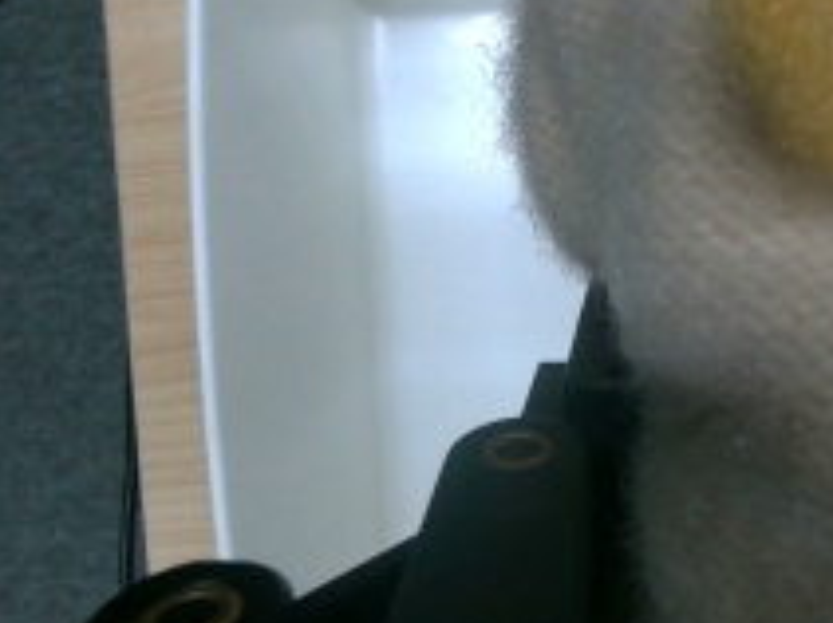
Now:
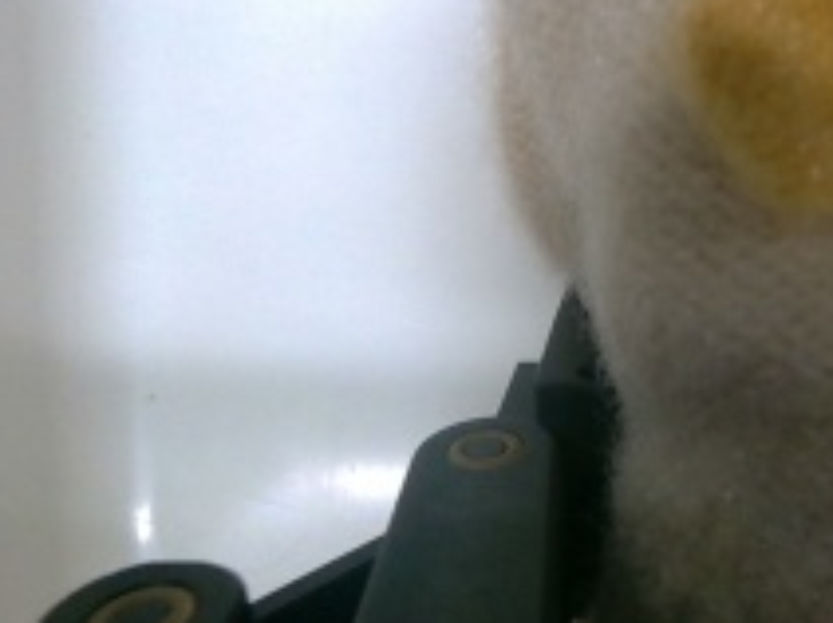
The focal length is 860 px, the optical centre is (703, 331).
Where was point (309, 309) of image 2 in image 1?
[473, 361]
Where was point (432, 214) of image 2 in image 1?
[520, 316]
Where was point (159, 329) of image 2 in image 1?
[413, 376]
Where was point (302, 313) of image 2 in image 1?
[470, 363]
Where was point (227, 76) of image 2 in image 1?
[435, 270]
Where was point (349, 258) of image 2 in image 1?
[488, 338]
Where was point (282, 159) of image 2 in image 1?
[458, 301]
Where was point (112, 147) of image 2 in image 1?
[392, 304]
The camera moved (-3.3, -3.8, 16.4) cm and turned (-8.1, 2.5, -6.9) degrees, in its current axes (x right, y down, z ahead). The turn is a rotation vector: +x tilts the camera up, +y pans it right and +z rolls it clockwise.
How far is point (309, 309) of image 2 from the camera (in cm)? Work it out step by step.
In image 1: (473, 361)
Lens distortion: small
Without the rotation = (473, 361) rotated by (8.1, -2.5, 6.9) degrees = (436, 208)
Disparity in x = 436 - 309 = 127 px
Pixels from centre = 436 - 703 = -267 px
Depth = (focal length * move right - pixels from centre * move ahead) / disparity = (860 * (-3.3) - (-267) * 16.4) / 127 = (-2838 - (-4378.8)) / 127 = 1540.8 / 127 = 12.1 cm
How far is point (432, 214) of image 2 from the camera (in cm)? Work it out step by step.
In image 1: (520, 316)
Lens distortion: small
Without the rotation = (520, 316) rotated by (8.1, -2.5, 6.9) degrees = (488, 168)
Disparity in x = 488 - 432 = 56 px
Pixels from centre = 488 - 703 = -215 px
Depth = (focal length * move right - pixels from centre * move ahead) / disparity = (860 * (-3.3) - (-215) * 16.4) / 56 = (-2838 - (-3526)) / 56 = 688 / 56 = 12.3 cm
